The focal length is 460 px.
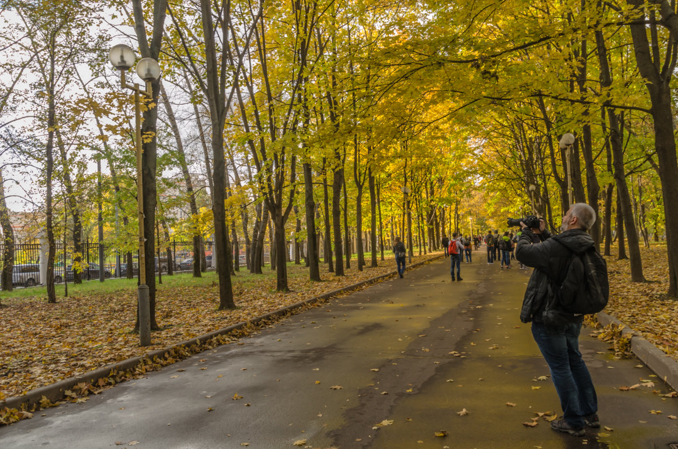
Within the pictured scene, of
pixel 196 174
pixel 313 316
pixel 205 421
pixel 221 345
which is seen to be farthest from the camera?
pixel 196 174

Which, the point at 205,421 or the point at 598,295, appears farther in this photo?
the point at 205,421

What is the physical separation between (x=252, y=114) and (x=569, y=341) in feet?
53.5

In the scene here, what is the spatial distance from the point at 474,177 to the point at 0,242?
24.5 meters

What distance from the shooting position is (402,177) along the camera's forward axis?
111 feet

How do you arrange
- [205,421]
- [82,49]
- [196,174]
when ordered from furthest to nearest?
1. [196,174]
2. [82,49]
3. [205,421]

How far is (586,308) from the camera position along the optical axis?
3586 millimetres

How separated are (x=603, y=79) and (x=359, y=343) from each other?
1070 cm

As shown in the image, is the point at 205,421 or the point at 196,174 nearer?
the point at 205,421

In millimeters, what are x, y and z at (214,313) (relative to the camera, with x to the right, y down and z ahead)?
(-3079, 2216, 11414)

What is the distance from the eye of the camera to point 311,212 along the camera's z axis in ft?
63.1

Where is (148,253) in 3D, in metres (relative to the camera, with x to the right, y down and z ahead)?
(-3.75, 0.57, 9.06)

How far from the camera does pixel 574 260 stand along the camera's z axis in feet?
11.9

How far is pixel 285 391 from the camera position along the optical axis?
210 inches

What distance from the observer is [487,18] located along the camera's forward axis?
30.8 ft

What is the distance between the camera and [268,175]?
1522 centimetres

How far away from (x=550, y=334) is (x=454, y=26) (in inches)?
309

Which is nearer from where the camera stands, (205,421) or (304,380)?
(205,421)

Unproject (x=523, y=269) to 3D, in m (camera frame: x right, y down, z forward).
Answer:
(9.16, 2.24, 22.83)

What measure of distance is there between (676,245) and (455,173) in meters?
17.2

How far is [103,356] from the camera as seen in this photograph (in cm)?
711

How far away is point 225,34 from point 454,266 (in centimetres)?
1165

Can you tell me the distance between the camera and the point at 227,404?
16.3 feet
